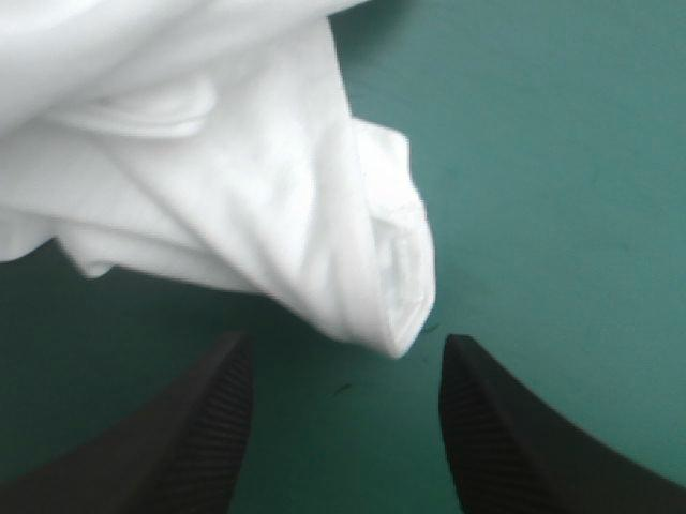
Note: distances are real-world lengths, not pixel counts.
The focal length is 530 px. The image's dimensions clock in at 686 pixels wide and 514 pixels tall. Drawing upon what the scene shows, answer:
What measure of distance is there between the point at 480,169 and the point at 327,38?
0.062 meters

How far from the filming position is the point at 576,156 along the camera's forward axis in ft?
0.561

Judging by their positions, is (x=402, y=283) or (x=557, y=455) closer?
(x=557, y=455)

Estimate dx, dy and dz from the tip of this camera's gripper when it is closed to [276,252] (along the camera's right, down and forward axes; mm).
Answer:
(-19, -27, 22)

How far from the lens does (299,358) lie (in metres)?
0.168

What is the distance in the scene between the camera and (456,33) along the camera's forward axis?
16.5 centimetres

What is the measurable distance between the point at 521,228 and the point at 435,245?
2.8 centimetres

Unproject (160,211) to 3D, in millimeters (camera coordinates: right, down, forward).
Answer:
(-49, -6, 142)

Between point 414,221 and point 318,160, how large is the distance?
34 mm

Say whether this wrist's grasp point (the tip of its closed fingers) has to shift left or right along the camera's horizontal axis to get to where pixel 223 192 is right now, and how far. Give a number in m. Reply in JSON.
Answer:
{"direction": "left", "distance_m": 0.034}

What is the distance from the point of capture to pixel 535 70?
0.168 m

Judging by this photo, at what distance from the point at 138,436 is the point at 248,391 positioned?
0.040m

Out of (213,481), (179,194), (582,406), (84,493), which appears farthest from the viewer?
(582,406)

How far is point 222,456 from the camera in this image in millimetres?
97

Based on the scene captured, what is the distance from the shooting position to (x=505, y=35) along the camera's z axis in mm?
167

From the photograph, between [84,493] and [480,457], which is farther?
[480,457]

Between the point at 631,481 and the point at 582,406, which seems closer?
the point at 631,481

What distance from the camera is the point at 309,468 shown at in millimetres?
171

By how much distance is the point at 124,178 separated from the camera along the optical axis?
14.0cm

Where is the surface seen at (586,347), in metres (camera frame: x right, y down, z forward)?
(0.080, 0.038, 0.176)

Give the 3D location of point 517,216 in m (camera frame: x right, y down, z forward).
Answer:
(0.056, -0.005, 0.171)

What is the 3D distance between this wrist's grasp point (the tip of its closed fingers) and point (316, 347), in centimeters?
4.8

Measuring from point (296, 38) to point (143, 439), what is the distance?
0.116 meters

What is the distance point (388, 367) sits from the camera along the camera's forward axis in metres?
0.171

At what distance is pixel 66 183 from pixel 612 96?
163 millimetres

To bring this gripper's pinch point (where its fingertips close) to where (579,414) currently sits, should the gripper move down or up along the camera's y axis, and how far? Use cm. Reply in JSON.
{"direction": "down", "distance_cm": 2.8}

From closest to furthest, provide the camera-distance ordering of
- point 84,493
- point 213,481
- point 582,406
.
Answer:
point 84,493, point 213,481, point 582,406
